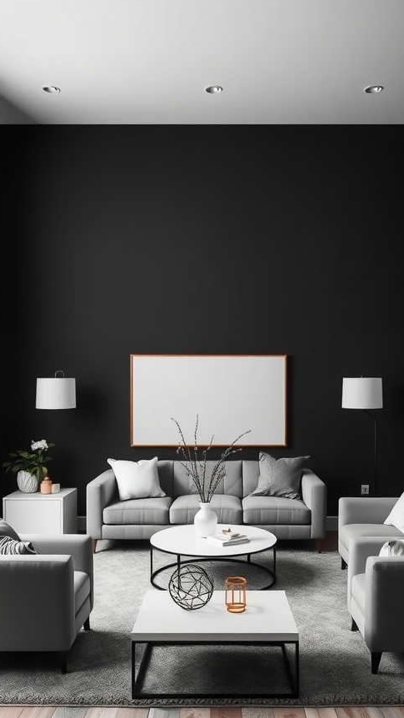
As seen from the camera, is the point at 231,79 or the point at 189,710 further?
the point at 231,79

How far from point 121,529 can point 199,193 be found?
10.8ft

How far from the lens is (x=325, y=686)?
3.30 metres

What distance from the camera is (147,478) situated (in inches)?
237

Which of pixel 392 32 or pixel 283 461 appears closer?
pixel 392 32

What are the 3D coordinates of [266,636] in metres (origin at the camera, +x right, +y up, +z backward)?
(0.30, -1.32, -3.18)

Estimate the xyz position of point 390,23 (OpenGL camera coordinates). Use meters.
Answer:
(1.29, 2.30, -4.63)

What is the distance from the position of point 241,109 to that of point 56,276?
239 cm

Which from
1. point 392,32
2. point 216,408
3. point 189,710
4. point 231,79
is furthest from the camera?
point 216,408

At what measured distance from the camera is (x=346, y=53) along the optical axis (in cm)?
509

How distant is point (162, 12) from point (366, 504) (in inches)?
150

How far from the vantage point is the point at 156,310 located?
22.0ft

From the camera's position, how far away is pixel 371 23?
4.64 m

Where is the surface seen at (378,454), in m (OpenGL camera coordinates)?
(1.74, -0.94, -6.60)

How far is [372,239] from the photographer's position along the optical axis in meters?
6.66

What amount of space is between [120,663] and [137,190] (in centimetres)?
455

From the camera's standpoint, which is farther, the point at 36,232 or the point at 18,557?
the point at 36,232

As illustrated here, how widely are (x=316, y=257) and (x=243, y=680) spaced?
4317 mm

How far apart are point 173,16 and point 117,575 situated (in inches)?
159

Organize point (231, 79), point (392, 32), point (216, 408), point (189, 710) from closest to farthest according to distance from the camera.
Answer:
point (189, 710) < point (392, 32) < point (231, 79) < point (216, 408)

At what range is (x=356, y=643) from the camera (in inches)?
151

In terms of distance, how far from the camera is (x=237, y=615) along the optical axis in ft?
11.3

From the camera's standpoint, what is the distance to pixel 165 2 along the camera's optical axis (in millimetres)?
4367
